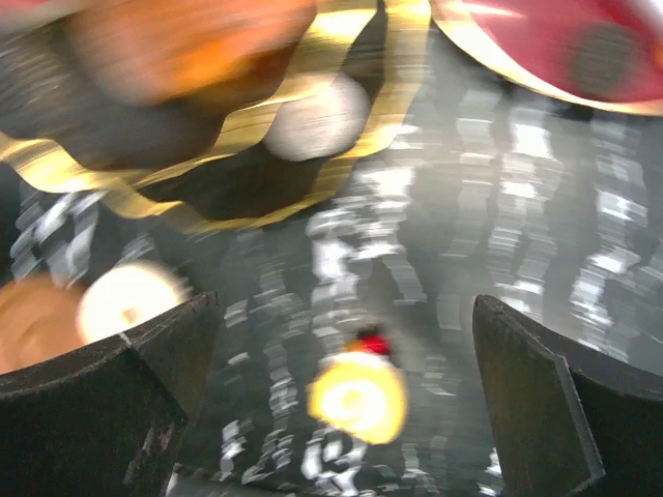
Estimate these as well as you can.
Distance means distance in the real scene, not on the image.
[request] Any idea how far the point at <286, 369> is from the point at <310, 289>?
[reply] Best guess: 6.4 cm.
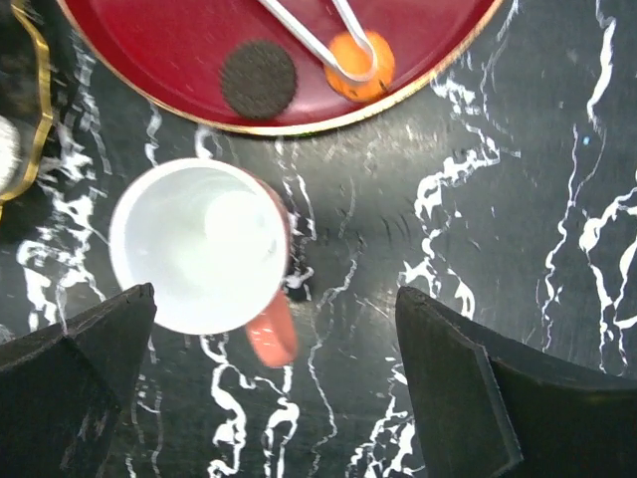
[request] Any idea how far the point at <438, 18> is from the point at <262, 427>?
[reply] Best guess: 30.2 cm.
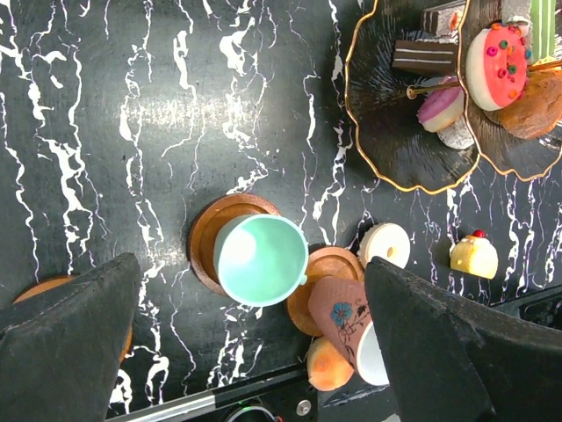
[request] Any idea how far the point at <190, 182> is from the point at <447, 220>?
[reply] Best guess: 37.1 cm.
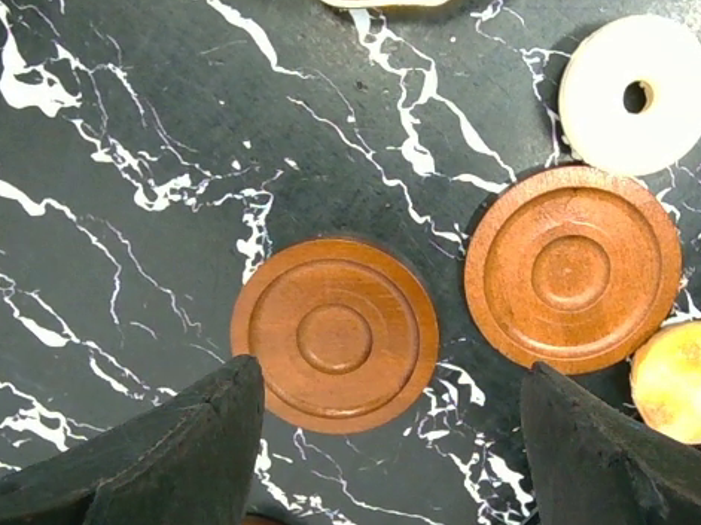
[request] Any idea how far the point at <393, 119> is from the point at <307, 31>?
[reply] Best guess: 5.8 cm.
